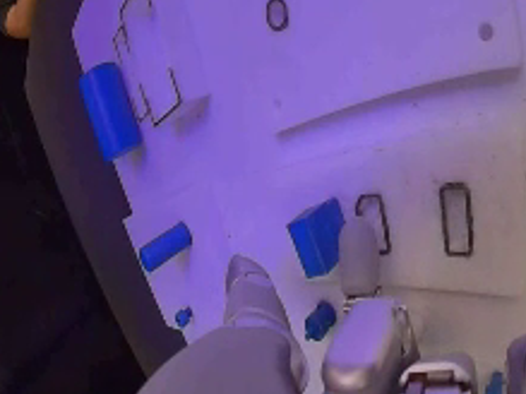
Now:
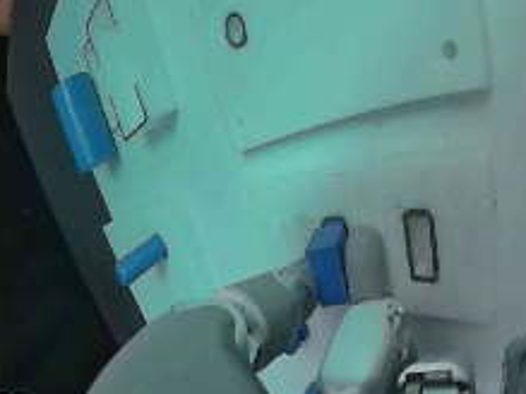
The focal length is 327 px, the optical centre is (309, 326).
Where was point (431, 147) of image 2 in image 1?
[466, 125]
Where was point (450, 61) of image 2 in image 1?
[486, 42]
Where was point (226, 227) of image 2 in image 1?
[257, 211]
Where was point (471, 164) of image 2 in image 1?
[505, 139]
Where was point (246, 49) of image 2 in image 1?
[287, 32]
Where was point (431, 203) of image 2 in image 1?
[467, 176]
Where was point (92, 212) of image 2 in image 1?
[112, 206]
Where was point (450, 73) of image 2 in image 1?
[485, 53]
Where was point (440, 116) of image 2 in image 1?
[475, 95]
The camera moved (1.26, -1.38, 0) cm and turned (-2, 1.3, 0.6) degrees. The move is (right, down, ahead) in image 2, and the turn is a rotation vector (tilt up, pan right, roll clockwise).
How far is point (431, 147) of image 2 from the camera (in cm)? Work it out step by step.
Match in image 1: (466, 125)
Lens distortion: too large to triangulate
Depth ≈ 10.2 cm
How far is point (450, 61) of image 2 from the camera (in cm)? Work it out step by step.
Match in image 1: (486, 42)
Lens distortion: too large to triangulate
Depth ≈ 8.0 cm
